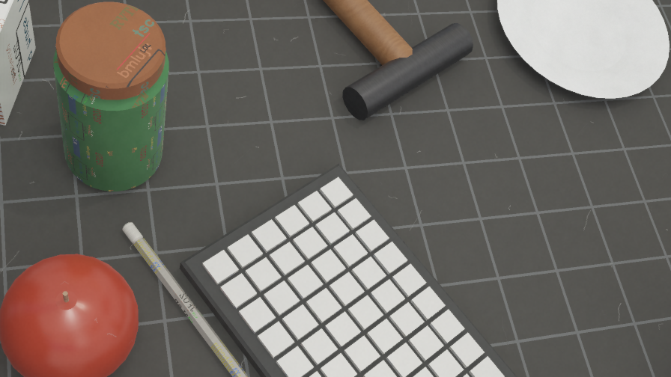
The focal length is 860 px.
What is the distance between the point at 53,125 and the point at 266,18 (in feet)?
0.585

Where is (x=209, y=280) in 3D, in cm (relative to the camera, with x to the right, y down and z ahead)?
(-7.8, 5.6, 53.1)

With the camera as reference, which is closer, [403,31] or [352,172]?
[352,172]

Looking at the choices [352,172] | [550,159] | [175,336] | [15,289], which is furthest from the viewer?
[550,159]

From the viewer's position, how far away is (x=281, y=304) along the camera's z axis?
1.741 ft

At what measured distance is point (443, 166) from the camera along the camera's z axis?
2.045ft

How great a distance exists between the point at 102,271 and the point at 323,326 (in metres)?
0.141

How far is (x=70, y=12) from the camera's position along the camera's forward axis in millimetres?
615

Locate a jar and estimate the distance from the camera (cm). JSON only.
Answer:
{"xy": [111, 94], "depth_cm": 45.9}

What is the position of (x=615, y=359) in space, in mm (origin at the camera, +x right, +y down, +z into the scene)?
(189, 115, 581)

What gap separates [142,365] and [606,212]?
1.144 ft

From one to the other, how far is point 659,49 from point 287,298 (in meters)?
0.386

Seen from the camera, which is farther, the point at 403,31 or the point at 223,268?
the point at 403,31

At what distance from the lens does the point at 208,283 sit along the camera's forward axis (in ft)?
1.739

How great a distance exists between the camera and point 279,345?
518 mm

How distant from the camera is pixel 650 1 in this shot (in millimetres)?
726

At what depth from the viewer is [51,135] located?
56.8 centimetres

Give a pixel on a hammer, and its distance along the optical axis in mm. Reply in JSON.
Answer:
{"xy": [395, 57], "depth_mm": 631}

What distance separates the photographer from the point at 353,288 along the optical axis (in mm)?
546
